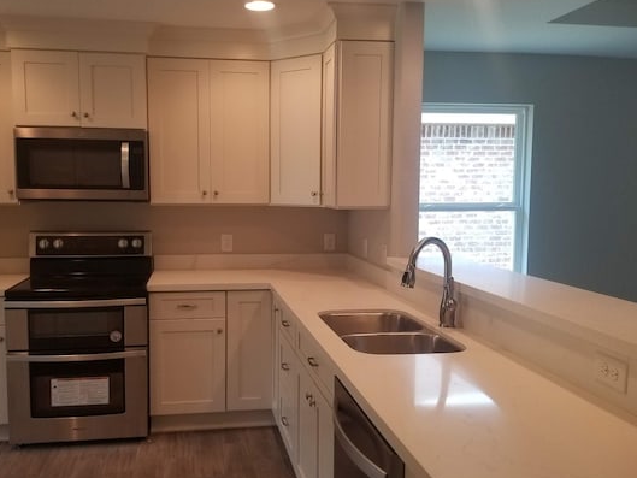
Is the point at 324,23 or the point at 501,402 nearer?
the point at 501,402

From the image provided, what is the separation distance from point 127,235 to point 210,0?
1.48 meters

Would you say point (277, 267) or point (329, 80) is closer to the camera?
point (329, 80)

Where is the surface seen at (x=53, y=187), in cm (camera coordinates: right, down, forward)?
(-150, -29, 342)

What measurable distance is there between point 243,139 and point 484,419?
2.68m

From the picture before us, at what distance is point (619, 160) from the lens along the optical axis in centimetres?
479

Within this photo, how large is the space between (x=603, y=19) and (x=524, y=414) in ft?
9.83

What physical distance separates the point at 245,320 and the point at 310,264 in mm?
778

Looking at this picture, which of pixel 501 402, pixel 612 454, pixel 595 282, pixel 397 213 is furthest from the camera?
pixel 595 282

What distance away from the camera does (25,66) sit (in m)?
3.39

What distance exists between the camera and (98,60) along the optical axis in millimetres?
3464

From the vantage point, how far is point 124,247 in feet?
12.1

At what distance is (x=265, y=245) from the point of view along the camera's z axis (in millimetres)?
4073

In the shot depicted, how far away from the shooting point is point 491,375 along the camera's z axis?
180cm

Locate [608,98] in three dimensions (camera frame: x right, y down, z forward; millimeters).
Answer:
(2208, -1072, 4741)

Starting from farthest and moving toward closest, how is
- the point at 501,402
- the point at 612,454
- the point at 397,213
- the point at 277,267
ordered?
the point at 277,267 → the point at 397,213 → the point at 501,402 → the point at 612,454

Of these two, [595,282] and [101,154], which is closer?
[101,154]

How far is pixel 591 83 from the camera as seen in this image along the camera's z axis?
15.4 ft

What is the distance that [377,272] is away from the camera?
343 cm

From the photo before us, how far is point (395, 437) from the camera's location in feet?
4.42

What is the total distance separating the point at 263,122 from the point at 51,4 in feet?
4.30

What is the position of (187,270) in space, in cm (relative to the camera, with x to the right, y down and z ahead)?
(-85, 20, 392)

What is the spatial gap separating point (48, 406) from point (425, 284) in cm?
211
